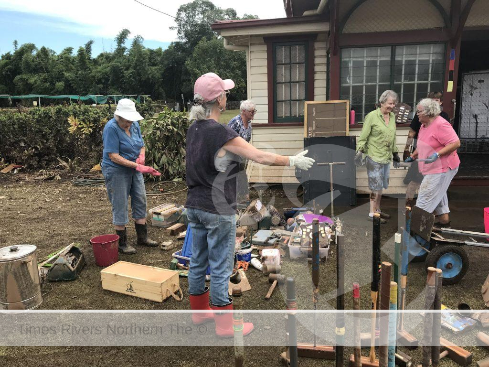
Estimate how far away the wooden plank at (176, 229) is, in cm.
568.4
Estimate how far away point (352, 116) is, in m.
7.32
